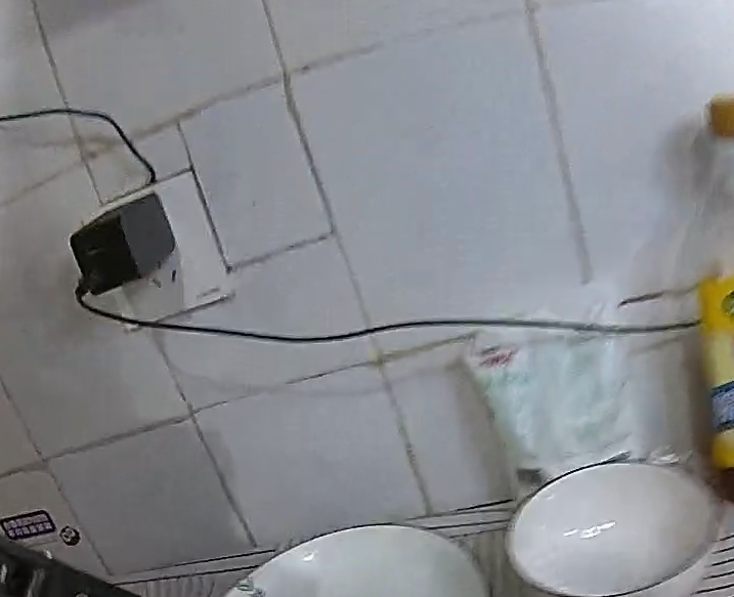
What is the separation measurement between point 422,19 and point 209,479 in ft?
1.210

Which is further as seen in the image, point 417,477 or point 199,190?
point 417,477

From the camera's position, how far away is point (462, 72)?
449mm

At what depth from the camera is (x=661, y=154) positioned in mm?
448

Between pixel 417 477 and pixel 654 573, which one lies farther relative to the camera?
pixel 417 477

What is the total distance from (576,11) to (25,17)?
0.359 metres

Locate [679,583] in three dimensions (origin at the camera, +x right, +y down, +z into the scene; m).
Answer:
(0.158, 0.142, 0.342)

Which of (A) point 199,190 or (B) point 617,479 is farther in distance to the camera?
(A) point 199,190

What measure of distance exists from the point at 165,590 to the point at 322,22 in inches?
16.46

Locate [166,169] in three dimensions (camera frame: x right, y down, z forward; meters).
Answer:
(-0.134, -0.090, 0.491)

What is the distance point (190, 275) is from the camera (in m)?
0.515

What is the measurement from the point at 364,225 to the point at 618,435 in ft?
0.696

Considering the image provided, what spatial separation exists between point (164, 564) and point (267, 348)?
229 mm

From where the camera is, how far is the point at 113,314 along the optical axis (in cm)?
53.1

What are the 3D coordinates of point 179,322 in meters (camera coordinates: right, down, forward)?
(-0.133, 0.012, 0.530)

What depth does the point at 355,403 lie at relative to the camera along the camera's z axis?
1.763ft

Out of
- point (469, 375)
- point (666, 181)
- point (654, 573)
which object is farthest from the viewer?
point (469, 375)

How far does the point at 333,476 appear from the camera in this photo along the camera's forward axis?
56.1 centimetres

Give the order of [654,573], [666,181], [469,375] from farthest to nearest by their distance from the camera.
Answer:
[469,375]
[666,181]
[654,573]

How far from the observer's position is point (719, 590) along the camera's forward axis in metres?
0.370

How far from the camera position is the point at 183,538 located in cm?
59.8

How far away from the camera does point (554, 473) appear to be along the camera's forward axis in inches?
18.35

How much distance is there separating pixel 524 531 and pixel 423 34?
30.3cm
